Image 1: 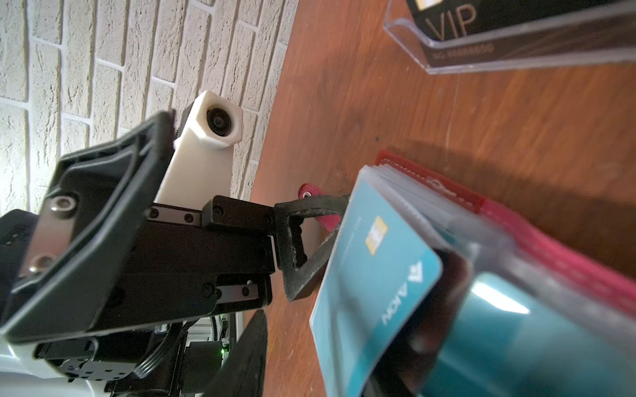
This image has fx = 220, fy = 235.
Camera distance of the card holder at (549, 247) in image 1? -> About 55 mm
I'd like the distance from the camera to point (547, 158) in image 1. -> About 62 mm
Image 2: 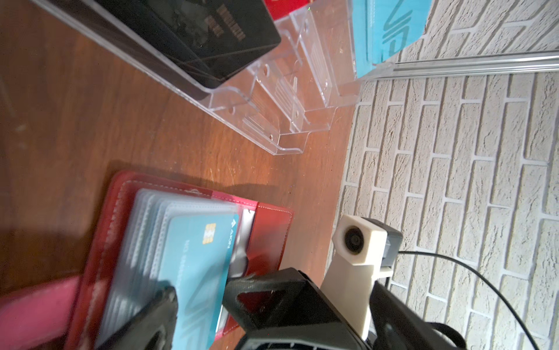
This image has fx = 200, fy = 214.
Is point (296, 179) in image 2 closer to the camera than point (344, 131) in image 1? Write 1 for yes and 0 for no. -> 0
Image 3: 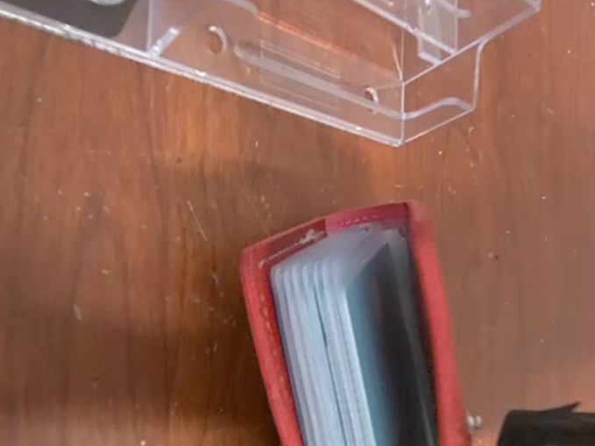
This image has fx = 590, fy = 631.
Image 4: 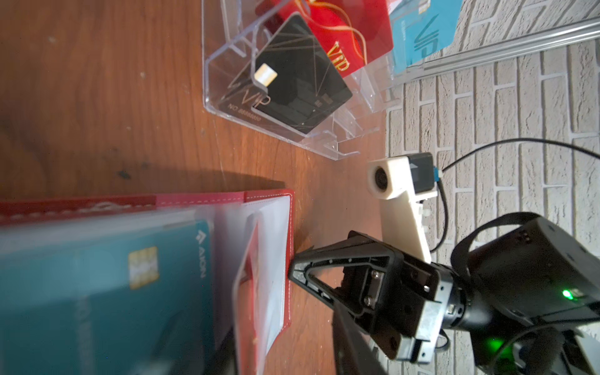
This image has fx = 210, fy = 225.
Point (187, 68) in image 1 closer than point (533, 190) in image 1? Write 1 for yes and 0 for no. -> 0
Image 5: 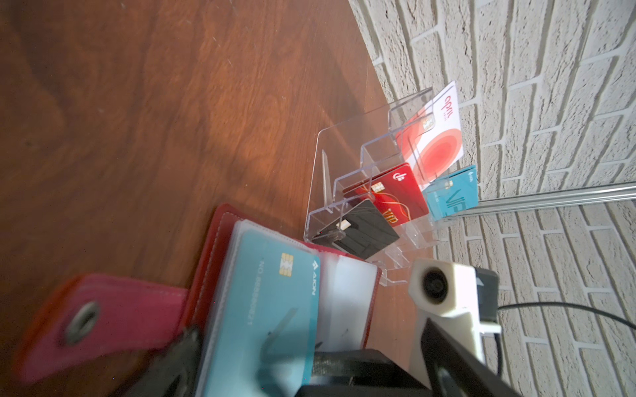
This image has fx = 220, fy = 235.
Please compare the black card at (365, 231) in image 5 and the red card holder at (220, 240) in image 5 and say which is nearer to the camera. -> The red card holder
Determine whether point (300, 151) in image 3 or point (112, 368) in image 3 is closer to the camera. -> Point (112, 368) in image 3
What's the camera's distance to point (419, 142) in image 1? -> About 103 mm
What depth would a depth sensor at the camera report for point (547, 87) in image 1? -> About 65 mm
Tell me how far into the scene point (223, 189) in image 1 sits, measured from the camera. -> About 164 mm
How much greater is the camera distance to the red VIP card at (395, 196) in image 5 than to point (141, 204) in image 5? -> About 102 mm
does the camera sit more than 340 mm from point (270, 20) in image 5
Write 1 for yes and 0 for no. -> 0
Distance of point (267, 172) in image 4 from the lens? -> About 146 mm
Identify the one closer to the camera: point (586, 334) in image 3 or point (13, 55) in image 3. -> Point (13, 55) in image 3
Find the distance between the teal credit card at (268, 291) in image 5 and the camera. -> About 107 mm
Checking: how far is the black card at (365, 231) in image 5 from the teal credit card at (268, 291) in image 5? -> About 110 mm
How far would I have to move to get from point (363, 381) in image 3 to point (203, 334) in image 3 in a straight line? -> About 48 mm
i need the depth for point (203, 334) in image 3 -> About 155 mm
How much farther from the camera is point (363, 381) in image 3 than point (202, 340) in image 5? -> 35 mm
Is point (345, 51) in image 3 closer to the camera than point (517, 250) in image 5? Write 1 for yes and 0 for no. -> 1
